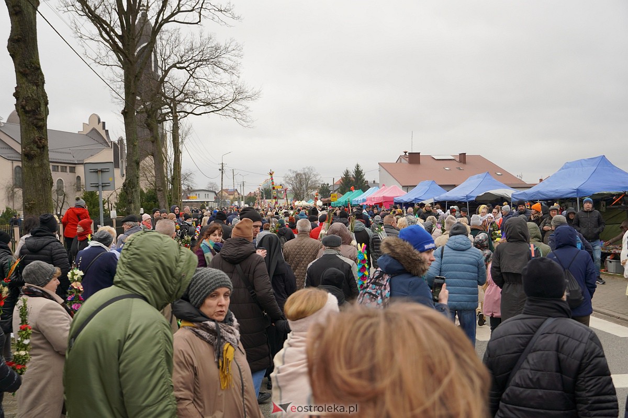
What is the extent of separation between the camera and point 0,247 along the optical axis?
623cm

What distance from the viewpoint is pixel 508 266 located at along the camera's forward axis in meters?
5.70

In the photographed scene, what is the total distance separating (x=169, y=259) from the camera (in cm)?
251

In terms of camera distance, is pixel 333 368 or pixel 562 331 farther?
pixel 562 331

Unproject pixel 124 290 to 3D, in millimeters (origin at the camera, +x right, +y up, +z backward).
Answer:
(-954, -409, -2418)

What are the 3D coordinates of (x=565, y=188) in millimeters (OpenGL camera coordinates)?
(8287, 680, -15820)

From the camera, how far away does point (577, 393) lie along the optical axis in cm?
270

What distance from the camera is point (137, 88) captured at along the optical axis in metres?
22.2

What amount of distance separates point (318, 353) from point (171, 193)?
36229 mm

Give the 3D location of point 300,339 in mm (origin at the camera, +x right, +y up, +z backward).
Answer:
(-78, -741, -2721)

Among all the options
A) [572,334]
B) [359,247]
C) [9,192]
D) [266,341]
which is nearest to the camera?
[572,334]

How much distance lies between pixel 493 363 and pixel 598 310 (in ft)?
27.4

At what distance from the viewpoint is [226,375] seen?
9.85ft

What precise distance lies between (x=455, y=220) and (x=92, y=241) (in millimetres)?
6370

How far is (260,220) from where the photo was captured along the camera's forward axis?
317 inches

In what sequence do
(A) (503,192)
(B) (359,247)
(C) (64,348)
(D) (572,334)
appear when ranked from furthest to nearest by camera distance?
1. (A) (503,192)
2. (B) (359,247)
3. (C) (64,348)
4. (D) (572,334)

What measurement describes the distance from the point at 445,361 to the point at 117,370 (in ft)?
5.94

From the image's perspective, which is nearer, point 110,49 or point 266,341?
point 266,341

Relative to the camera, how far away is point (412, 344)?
3.23 feet

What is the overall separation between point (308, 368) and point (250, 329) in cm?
370

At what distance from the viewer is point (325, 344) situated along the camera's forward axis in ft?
3.35

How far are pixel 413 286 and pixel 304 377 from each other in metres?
1.81

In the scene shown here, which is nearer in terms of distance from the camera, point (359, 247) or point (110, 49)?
point (359, 247)
